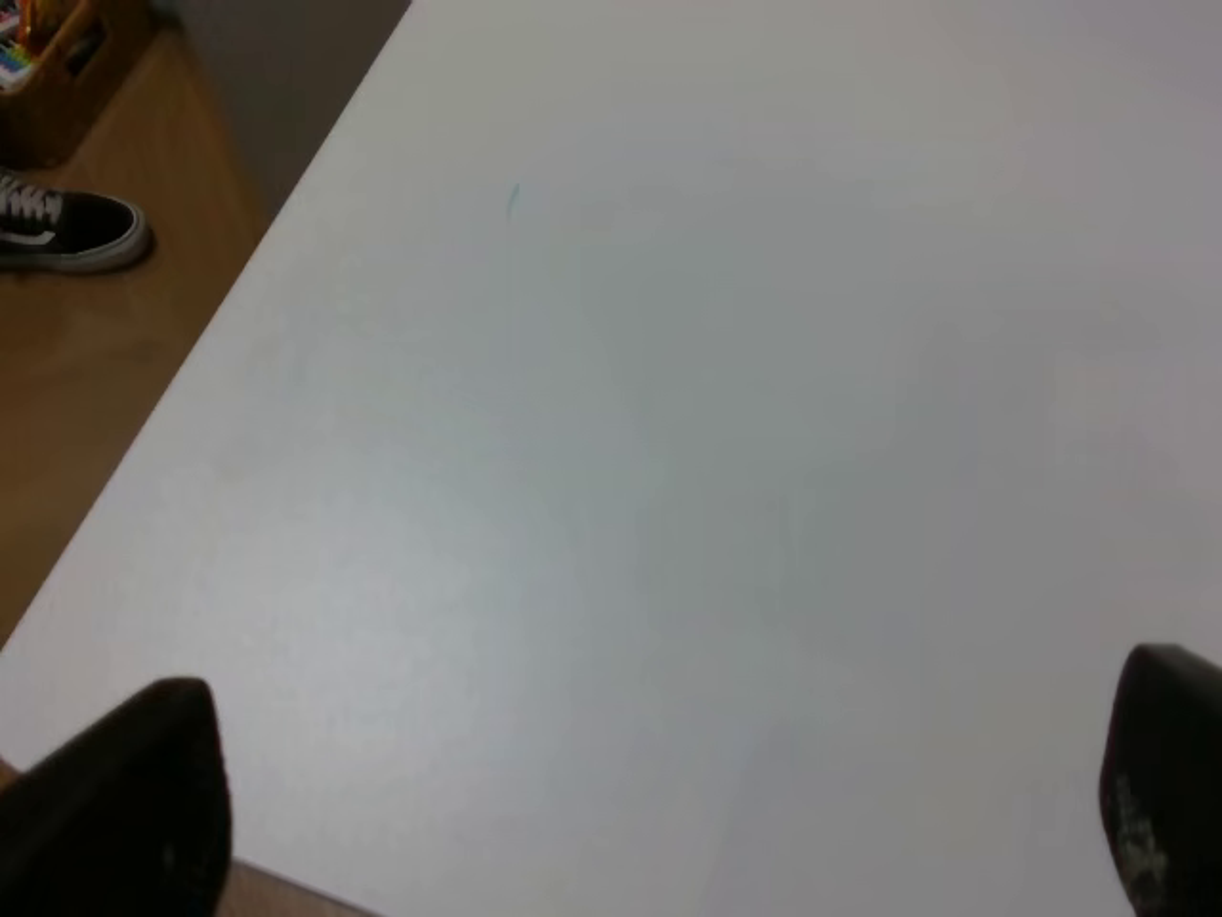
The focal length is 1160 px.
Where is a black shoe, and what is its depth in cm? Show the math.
Location: (56, 220)
Endpoints: (71, 274), (77, 192)
Size in the image = sqrt((77 - 71)**2 + (274 - 192)**2) = 82 px
Physical size ~ 9.7 cm
Distance from the camera = focal length * physical size / size in the image = 1160 * 9.7 / 82 = 137.2 cm
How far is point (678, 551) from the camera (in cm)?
37.7
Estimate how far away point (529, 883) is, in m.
0.33
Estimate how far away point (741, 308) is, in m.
0.42
